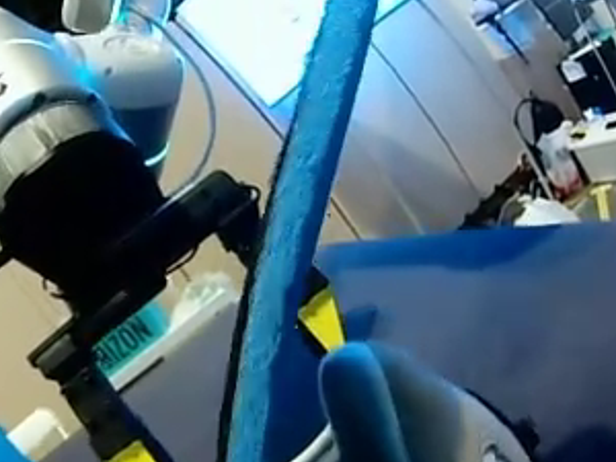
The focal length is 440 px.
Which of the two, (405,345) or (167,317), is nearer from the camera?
(405,345)

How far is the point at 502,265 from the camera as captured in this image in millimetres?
340

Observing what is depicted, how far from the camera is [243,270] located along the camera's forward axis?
2.092m

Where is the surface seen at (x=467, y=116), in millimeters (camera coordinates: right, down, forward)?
(970, -697, 2418)

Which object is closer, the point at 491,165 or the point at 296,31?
the point at 296,31

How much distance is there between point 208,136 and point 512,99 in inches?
74.78

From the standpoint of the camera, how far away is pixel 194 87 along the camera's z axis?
2.024 metres

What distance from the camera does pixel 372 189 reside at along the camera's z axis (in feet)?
7.361

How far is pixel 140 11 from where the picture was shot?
54.9cm

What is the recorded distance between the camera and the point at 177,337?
1.581 metres

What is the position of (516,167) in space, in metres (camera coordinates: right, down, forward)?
(1.332, -0.439, 2.512)

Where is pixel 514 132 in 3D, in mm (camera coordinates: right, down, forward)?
(1331, -655, 2498)

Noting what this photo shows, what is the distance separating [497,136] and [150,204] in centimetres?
268.0

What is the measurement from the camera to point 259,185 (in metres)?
2.085

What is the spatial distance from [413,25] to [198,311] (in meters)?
2.015

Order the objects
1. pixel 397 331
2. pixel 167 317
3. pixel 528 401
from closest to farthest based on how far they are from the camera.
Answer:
pixel 528 401
pixel 397 331
pixel 167 317

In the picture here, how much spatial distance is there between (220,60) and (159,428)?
1.817m

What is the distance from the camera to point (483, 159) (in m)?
2.456

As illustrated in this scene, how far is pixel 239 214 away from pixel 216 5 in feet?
6.239

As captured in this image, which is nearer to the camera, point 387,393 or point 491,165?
point 387,393

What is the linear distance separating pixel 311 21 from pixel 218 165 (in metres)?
0.815

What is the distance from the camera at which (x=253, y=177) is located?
81.84 inches

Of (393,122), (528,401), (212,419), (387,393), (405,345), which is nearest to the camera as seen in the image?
(387,393)
